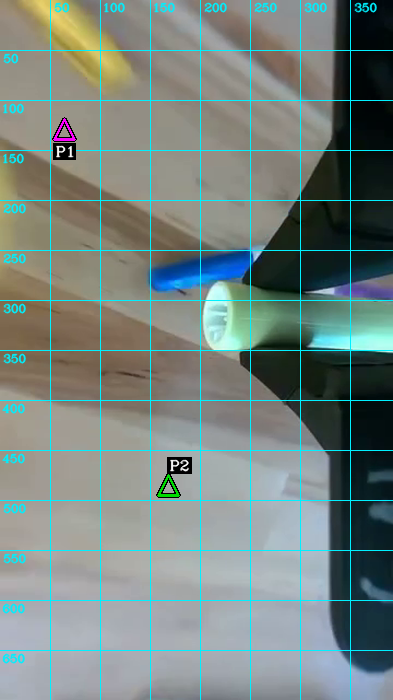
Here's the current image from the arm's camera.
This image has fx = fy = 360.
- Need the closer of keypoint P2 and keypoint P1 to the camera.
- Looks like keypoint P1.
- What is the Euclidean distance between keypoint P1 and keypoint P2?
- They're about 15.4 centimeters apart.
